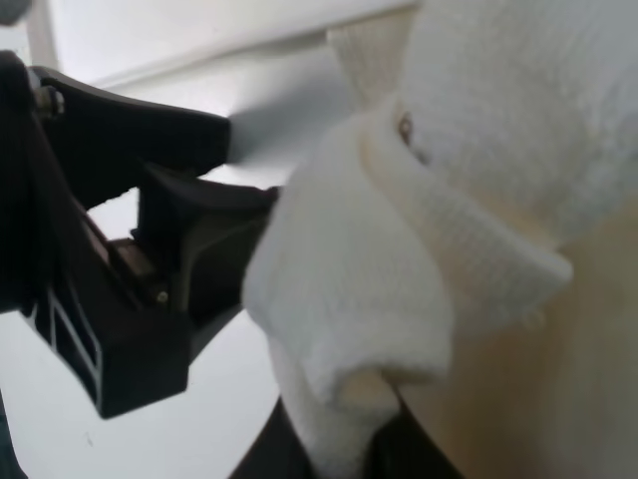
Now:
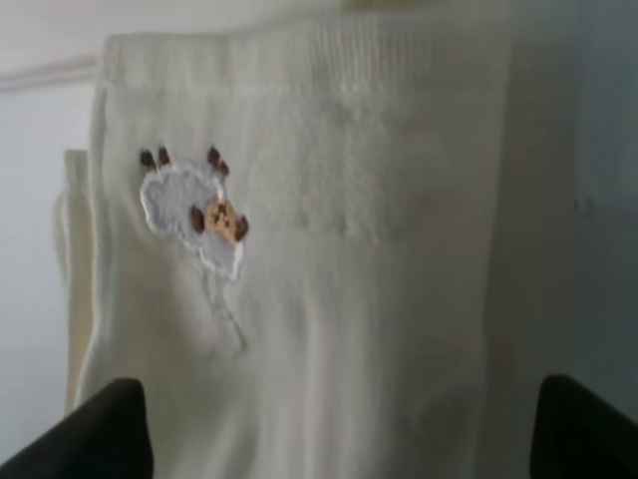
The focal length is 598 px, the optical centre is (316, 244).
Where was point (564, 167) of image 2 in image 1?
out of view
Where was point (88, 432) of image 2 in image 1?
on the gripper
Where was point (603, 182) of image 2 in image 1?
out of view
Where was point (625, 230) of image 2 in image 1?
out of view
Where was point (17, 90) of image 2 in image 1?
[152, 81]
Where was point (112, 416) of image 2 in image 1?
on the gripper
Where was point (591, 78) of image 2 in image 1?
out of view
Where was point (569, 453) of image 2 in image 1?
on the gripper
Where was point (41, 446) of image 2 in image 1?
on the gripper
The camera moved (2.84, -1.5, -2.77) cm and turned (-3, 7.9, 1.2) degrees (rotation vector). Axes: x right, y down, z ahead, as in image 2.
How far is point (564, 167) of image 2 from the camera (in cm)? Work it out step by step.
Same point in image 1: out of view, so can't triangulate
Depth by eye ≈ 13.1 cm
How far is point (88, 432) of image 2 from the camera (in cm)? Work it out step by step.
Same point in image 1: it moves with the camera, so can't triangulate
Depth by eye ≈ 9.4 cm
